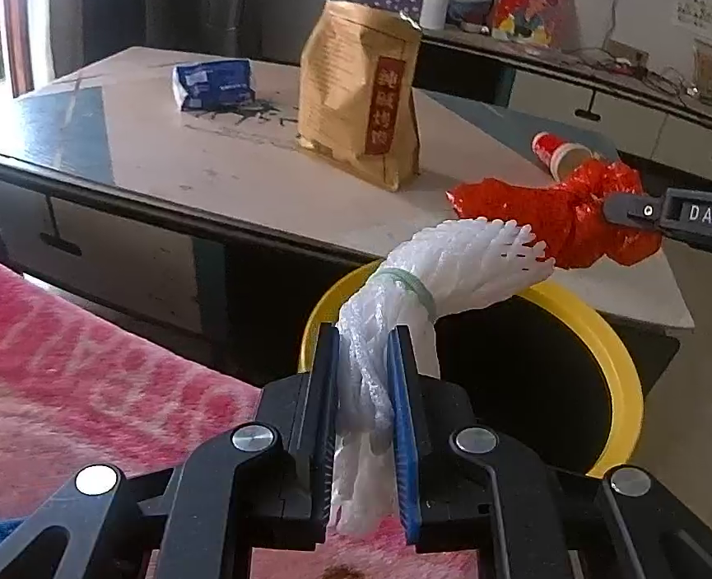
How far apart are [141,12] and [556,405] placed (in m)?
2.03

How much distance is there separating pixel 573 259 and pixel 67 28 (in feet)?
5.87

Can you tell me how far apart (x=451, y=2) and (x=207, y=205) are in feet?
5.80

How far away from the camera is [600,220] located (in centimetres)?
26.9

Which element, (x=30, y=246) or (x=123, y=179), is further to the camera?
(x=30, y=246)

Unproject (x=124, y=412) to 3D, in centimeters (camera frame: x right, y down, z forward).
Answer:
(-12.2, 6.8, 24.5)

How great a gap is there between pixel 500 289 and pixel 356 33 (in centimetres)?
58.4

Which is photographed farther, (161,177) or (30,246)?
(30,246)

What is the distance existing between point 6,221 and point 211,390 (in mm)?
798

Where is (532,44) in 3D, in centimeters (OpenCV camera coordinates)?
(72.9, -98.7, 181.0)

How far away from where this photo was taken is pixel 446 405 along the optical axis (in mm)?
95

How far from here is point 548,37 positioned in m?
1.80

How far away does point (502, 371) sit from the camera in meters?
0.50

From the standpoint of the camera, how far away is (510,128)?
1.00 meters

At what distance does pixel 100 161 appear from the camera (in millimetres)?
719

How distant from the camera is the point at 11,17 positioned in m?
1.35

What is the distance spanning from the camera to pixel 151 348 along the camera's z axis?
28.1 cm

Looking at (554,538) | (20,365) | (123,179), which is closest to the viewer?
(554,538)

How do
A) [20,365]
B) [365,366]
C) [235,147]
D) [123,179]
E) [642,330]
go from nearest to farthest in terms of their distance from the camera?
[365,366] → [20,365] → [642,330] → [123,179] → [235,147]

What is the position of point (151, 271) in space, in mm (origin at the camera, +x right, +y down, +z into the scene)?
(-321, -22, 750)

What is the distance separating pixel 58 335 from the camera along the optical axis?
0.891ft

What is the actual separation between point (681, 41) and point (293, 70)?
1.77 m

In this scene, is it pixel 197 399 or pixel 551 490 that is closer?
pixel 551 490
